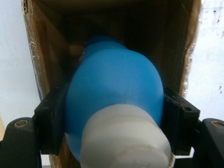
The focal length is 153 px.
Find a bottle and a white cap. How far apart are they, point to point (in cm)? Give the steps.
Bottle: pixel (114, 87), depth ≈ 7.5 cm
White cap: pixel (124, 140), depth ≈ 5.2 cm
Difference across the image ≈ 1.8 cm
Depth difference = 7.5 - 5.2 = 2.3 cm
Straight-line distance = √(difference across the image² + depth difference²) = √(1.8² + 2.3²) = 2.9 cm
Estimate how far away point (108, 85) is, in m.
0.07
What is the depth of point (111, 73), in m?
0.08
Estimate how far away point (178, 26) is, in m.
0.11
